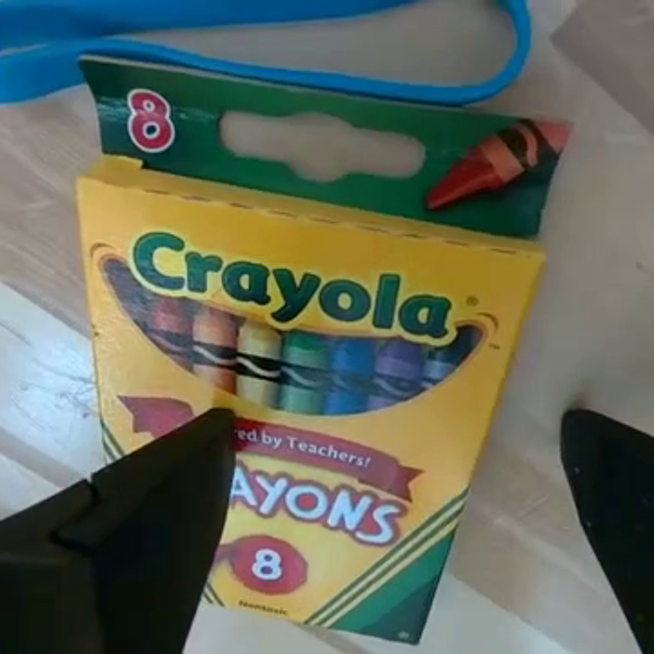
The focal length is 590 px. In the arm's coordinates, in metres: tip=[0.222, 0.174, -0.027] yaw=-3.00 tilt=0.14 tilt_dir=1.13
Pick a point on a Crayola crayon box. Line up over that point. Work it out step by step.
Crayola crayon box: pixel (311, 302)
Spot straight below the gripper: (403, 430)
Error right in the picture ≈ -0.014 m
Error up in the picture ≈ 0.031 m
Picture right, in the arm's axes = (cos(yaw), sin(yaw)) = (cos(-3.00), sin(-3.00)) = (-0.990, -0.141)
Picture up, in the arm's axes = (-sin(yaw), cos(yaw)) = (0.141, -0.990)
Move = error right × picture right + error up × picture up = -0.014 × (-0.990, -0.141) + 0.031 × (0.141, -0.990) = (0.018, -0.029) m
New position = tip + move = (0.222, 0.174) + (0.018, -0.029) = (0.240, 0.145) m
Distance to move = √(0.018² + (-0.029)²) = 0.034 m
Already lined up (within 0.02 m)? 0.034 ≥ 0.02, so no
